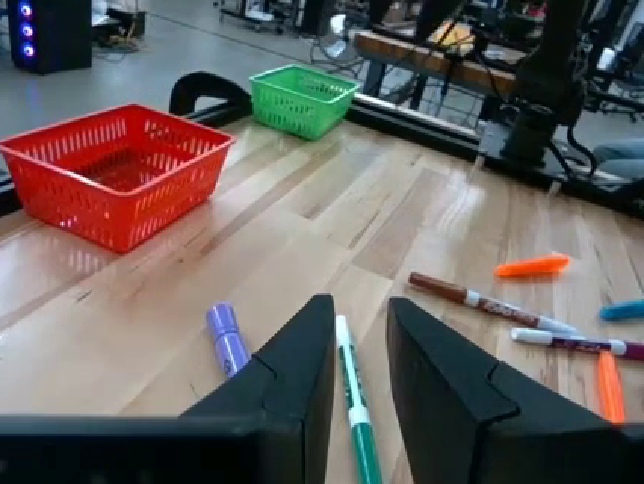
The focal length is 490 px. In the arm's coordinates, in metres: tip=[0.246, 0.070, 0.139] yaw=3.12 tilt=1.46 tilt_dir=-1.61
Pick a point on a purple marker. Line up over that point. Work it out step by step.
Purple marker: pixel (222, 324)
Where the gripper would land: below the picture
Error right in the picture ≈ -0.046 m
Error up in the picture ≈ 0.148 m
Picture right, in the arm's axes = (cos(yaw), sin(yaw)) = (cos(3.12), sin(3.12)) = (-1.000, 0.022)
Picture up, in the arm's axes = (-sin(yaw), cos(yaw)) = (-0.022, -1.000)
Move = error right · picture right + error up · picture up = -0.046 · (-1.000, 0.022) + 0.148 · (-0.022, -1.000) = (0.043, -0.149) m
Goal = tip + move = (0.246, 0.070) + (0.043, -0.149) = (0.289, -0.079) m
Distance to move = √(0.043² + (-0.149)²) = 0.155 m
Already lined up (within 0.02 m)? 0.155 ≥ 0.02, so no
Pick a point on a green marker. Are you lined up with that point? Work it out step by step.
Green marker: pixel (360, 424)
Where the gripper would land: below the picture
Error right in the picture ≈ 0.037 m
Error up in the picture ≈ 0.096 m
Picture right, in the arm's axes = (cos(yaw), sin(yaw)) = (cos(3.12), sin(3.12)) = (-1.000, 0.022)
Picture up, in the arm's axes = (-sin(yaw), cos(yaw)) = (-0.022, -1.000)
Move = error right · picture right + error up · picture up = 0.037 · (-1.000, 0.022) + 0.096 · (-0.022, -1.000) = (-0.039, -0.095) m
Goal = tip + move = (0.246, 0.070) + (-0.039, -0.095) = (0.207, -0.025) m
Distance to move = √((-0.039)² + (-0.095)²) = 0.103 m
Lined up (within 0.02 m)? 0.103 ≥ 0.02, so no
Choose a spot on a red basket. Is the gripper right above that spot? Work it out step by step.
Red basket: pixel (115, 170)
Where the gripper would land: below the picture
Error right in the picture ≈ -0.182 m
Error up in the picture ≈ 0.336 m
Picture right, in the arm's axes = (cos(yaw), sin(yaw)) = (cos(3.12), sin(3.12)) = (-1.000, 0.022)
Picture up, in the arm's axes = (-sin(yaw), cos(yaw)) = (-0.022, -1.000)
Move = error right · picture right + error up · picture up = -0.182 · (-1.000, 0.022) + 0.336 · (-0.022, -1.000) = (0.175, -0.340) m
Goal = tip + move = (0.246, 0.070) + (0.175, -0.340) = (0.421, -0.270) m
Distance to move = √(0.175² + (-0.340)²) = 0.382 m
Lined up (within 0.02 m)? 0.382 ≥ 0.02, so no
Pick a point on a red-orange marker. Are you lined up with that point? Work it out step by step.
Red-orange marker: pixel (549, 263)
Where the gripper would land: below the picture
Error right in the picture ≈ 0.233 m
Error up in the picture ≈ 0.318 m
Picture right, in the arm's axes = (cos(yaw), sin(yaw)) = (cos(3.12), sin(3.12)) = (-1.000, 0.022)
Picture up, in the arm's axes = (-sin(yaw), cos(yaw)) = (-0.022, -1.000)
Move = error right · picture right + error up · picture up = 0.233 · (-1.000, 0.022) + 0.318 · (-0.022, -1.000) = (-0.240, -0.313) m
Goal = tip + move = (0.246, 0.070) + (-0.240, -0.313) = (0.006, -0.243) m
Distance to move = √((-0.240)² + (-0.313)²) = 0.394 m
Lined up (within 0.02 m)? 0.394 ≥ 0.02, so no
